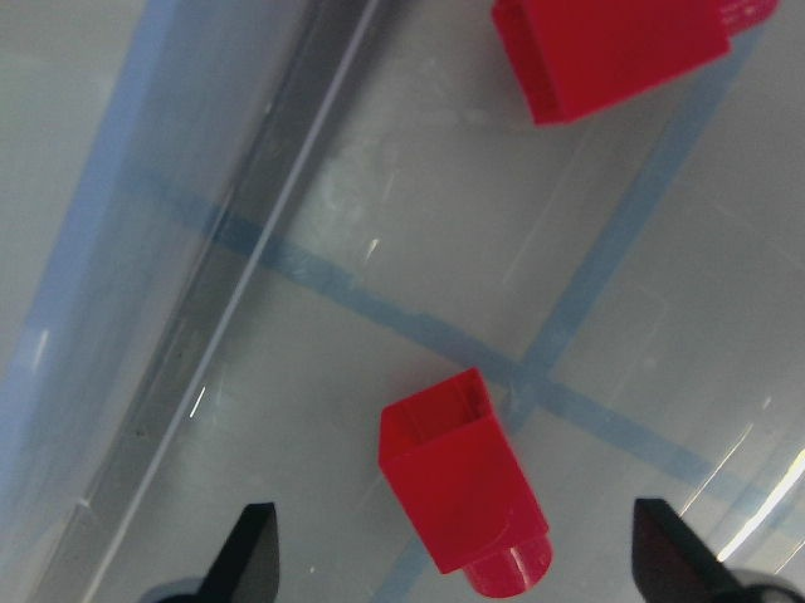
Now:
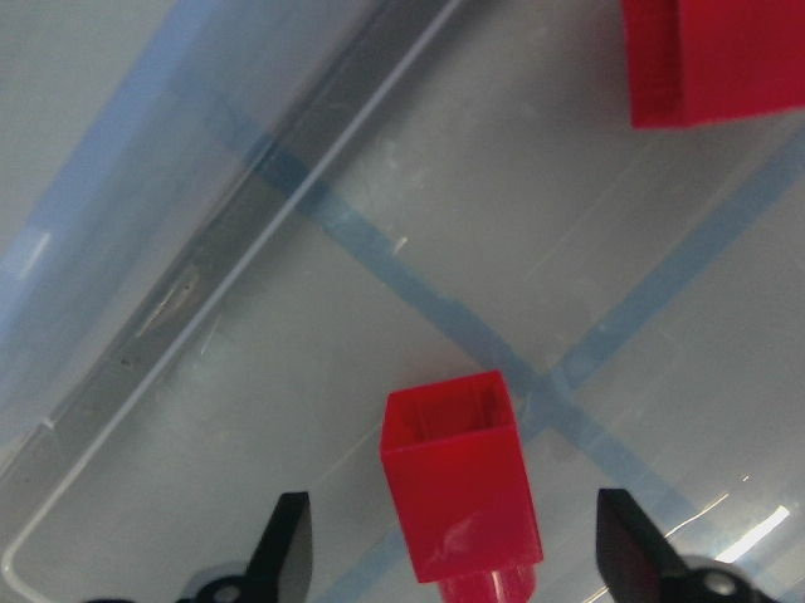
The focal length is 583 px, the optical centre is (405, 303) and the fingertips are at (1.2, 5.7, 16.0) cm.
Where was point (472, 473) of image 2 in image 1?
[464, 464]
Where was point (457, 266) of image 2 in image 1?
[415, 282]
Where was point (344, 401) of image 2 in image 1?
[343, 425]
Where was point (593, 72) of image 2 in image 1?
[490, 85]
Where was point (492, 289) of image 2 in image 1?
[452, 295]
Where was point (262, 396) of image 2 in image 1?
[269, 437]
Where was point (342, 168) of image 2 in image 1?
[291, 220]
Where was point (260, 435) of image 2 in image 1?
[275, 472]
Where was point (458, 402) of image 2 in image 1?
[442, 404]
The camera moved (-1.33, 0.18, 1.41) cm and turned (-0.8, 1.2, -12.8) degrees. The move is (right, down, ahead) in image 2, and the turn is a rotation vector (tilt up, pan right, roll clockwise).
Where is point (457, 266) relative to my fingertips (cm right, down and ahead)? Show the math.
Same point in image 1: (415, 282)
Lens distortion: small
With the camera's turn undone = (415, 282) rotated by (0.8, -1.2, 12.8) degrees = (408, 275)
Shift in x = 408 - 457 = -49 px
Pixels from centre = 408 - 405 = 3 px
Depth = (focal length * move right - pixels from centre * move ahead) / shift = (583 * (-1.33) - 3 * 1.41) / (-49) = (-775.39 - 4.23) / (-49) = -779.62 / (-49) = 15.9 cm
Right of the camera = (x - centre x) * depth / focal length = (457 - 405) * 15.9 / 583 = 1.4 cm
Down from the camera = (y - centre y) * depth / focal length = (266 - 303) * 15.9 / 583 = -1.0 cm
Offset = (right, down, depth) - fingertips = (1.4, -1.0, 15.9) - (1.2, 5.7, 16.0) = (0.2, -6.7, -0.1) cm
Is that point where the fingertips would close? no
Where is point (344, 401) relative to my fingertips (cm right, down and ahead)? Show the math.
Same point in image 1: (343, 425)
Lens distortion: small
With the camera's turn undone = (343, 425) rotated by (0.8, -1.2, 12.8) degrees = (306, 399)
Shift in x = 306 - 344 = -38 px
Pixels from centre = 306 - 405 = -99 px
Depth = (focal length * move right - pixels from centre * move ahead) / shift = (583 * (-1.33) - (-99) * 1.41) / (-38) = (-775.39 - (-139.59)) / (-38) = -635.8 / (-38) = 16.7 cm
Right of the camera = (x - centre x) * depth / focal length = (344 - 405) * 16.7 / 583 = -1.7 cm
Down from the camera = (y - centre y) * depth / focal length = (401 - 303) * 16.7 / 583 = 2.8 cm
Offset = (right, down, depth) - fingertips = (-1.7, 2.8, 16.7) - (1.2, 5.7, 16.0) = (-2.9, -2.9, 0.7) cm
Is that point where the fingertips would close? no
